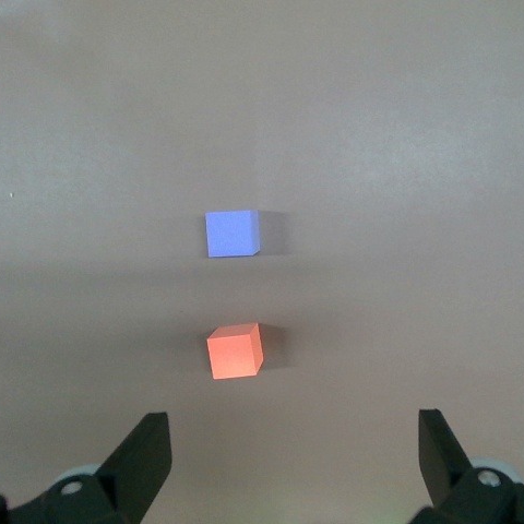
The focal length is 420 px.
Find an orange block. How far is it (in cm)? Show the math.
Position in the image: (236, 355)
Edges: (232, 325), (238, 377)
Size in pixels = sqrt((238 - 232)**2 + (377 - 325)**2) = 52 px
Real size ~ 7.6 cm
Depth = focal length * real size / size in pixels = 420 * 7.6 / 52 = 61.4 cm
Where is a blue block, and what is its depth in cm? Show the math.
Position in the image: (230, 229)
Edges: (207, 234), (257, 232)
Size in pixels = sqrt((257 - 207)**2 + (234 - 232)**2) = 50 px
Real size ~ 6.8 cm
Depth = focal length * real size / size in pixels = 420 * 6.8 / 50 = 57.1 cm
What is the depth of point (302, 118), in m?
0.60
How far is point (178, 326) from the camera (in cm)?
65.3
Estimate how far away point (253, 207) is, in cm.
61.9
